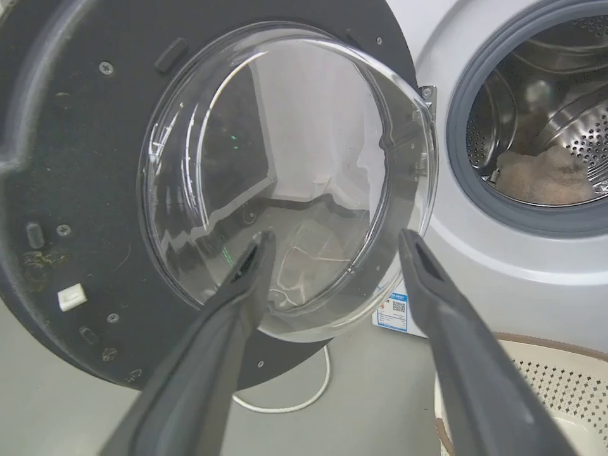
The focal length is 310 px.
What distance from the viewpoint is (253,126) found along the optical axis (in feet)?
0.850

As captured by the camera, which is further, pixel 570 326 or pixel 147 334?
pixel 570 326

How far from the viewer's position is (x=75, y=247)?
22.9cm

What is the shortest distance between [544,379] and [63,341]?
2.212ft

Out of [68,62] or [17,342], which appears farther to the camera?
[17,342]

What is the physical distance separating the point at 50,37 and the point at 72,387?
0.881 m

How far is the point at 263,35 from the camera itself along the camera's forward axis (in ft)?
0.810

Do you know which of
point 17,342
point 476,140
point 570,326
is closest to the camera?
point 570,326

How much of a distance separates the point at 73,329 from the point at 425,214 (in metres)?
0.330

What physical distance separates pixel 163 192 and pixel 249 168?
68 millimetres

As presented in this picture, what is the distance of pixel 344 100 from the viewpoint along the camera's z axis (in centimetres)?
28.9

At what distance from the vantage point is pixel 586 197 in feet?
1.700

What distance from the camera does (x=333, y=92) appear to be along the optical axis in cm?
28.1

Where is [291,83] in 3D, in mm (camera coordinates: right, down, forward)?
(-11, -122, 261)

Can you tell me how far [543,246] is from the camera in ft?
1.531

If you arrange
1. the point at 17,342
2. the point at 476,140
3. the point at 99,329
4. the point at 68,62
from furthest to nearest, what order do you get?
the point at 17,342 > the point at 476,140 > the point at 99,329 > the point at 68,62

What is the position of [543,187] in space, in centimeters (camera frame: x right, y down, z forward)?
(48.0, -8.2, 56.3)

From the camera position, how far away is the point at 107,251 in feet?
0.792

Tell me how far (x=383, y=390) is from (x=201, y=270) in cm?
52.4

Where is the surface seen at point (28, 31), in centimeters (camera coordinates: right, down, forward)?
(-16.3, -11.6, 18.8)

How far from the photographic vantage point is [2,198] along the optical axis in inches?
7.80

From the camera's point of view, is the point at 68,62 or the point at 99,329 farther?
the point at 99,329

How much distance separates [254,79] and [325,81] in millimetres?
66
